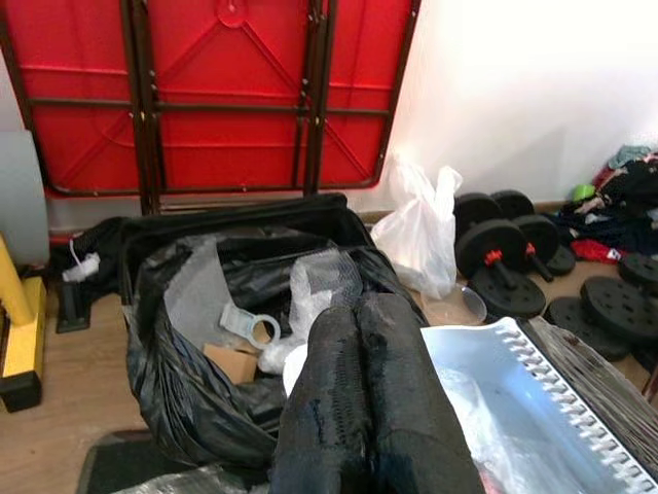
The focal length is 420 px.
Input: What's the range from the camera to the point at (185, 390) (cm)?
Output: 57.1 cm.
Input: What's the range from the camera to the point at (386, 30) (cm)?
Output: 100.5 cm.
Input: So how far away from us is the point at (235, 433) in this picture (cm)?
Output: 57.0 cm.
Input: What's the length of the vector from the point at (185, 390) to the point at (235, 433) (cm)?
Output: 9.1 cm.
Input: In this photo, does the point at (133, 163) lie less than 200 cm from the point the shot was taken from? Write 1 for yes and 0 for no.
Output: 1
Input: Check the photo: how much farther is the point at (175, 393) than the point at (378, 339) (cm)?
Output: 49.5 cm.
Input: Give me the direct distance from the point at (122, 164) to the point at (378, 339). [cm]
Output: 104.2 cm.
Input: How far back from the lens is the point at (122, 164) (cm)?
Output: 97.0 cm.
